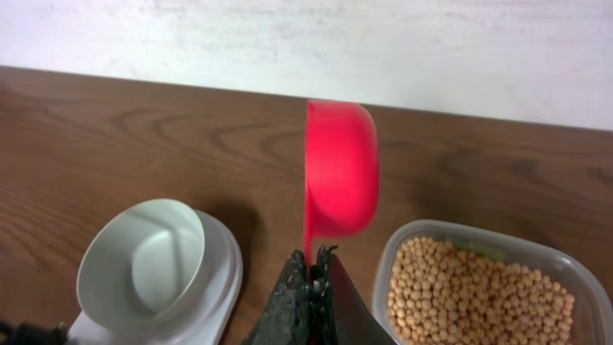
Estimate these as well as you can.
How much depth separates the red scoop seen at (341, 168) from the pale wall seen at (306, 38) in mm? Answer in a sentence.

Depth difference is 323 millimetres.

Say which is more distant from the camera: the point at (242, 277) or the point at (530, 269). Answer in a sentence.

The point at (242, 277) sits farther back.

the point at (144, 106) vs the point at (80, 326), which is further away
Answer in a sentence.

The point at (144, 106) is further away.

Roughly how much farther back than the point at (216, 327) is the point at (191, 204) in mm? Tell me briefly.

118 millimetres more distance.

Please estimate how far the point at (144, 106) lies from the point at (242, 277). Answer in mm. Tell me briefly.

About 383 millimetres apart.

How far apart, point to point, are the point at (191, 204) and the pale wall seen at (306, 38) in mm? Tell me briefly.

About 272 millimetres apart.

